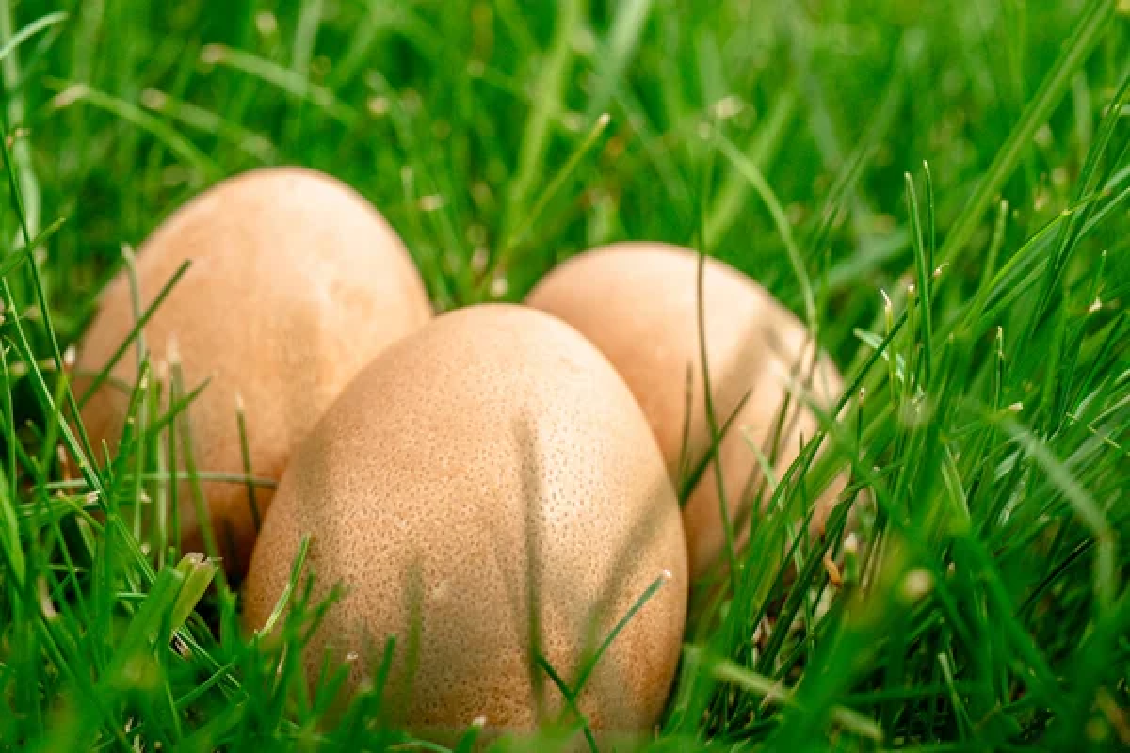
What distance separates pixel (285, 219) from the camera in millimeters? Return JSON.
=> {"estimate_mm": 219}
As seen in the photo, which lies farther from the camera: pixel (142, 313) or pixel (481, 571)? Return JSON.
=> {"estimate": "pixel (142, 313)"}
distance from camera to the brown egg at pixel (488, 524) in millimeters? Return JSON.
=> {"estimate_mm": 179}
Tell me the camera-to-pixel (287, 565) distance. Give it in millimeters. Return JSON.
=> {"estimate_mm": 186}
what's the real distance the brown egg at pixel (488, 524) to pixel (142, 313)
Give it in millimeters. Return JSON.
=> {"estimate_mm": 58}
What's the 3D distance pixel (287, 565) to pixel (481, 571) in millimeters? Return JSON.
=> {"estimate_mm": 21}
